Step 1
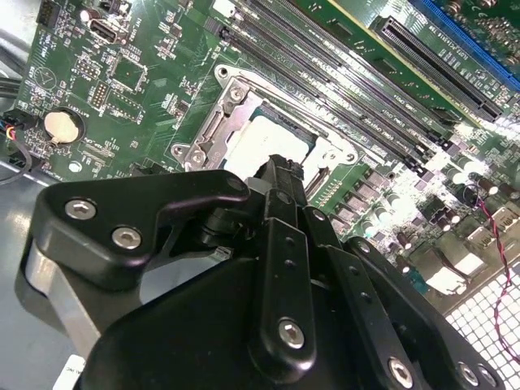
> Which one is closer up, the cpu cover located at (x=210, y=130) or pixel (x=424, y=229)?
cpu cover located at (x=210, y=130)
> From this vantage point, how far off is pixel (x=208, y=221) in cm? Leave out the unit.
10.5
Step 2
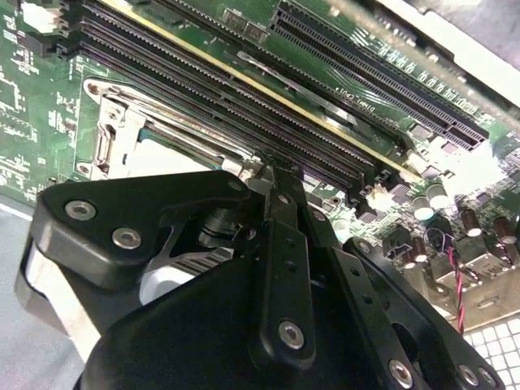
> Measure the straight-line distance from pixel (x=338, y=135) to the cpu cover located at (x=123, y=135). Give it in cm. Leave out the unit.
9.9
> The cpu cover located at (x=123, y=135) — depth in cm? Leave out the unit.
15.2
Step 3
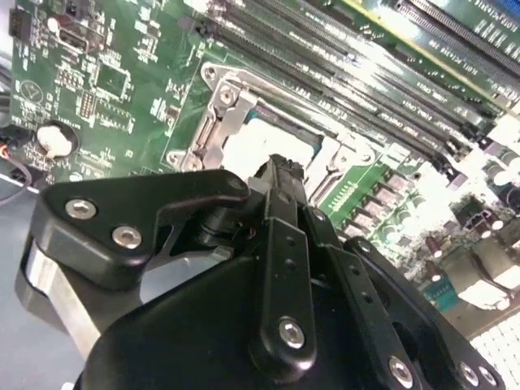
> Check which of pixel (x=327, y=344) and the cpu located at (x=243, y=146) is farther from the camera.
cpu located at (x=243, y=146)
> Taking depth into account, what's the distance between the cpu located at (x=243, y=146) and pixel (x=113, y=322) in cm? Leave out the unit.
12.6
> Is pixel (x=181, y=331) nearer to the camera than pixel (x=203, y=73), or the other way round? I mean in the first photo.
pixel (x=181, y=331)
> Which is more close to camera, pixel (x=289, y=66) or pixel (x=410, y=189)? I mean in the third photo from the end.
pixel (x=289, y=66)
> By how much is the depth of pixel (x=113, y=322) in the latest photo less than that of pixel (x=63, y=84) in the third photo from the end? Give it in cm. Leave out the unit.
12.7
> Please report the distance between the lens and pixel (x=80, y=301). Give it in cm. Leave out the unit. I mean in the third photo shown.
6.4
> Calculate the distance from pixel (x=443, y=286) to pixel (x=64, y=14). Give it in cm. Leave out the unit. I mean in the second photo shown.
21.0
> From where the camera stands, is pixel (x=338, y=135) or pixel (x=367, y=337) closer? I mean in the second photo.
pixel (x=367, y=337)
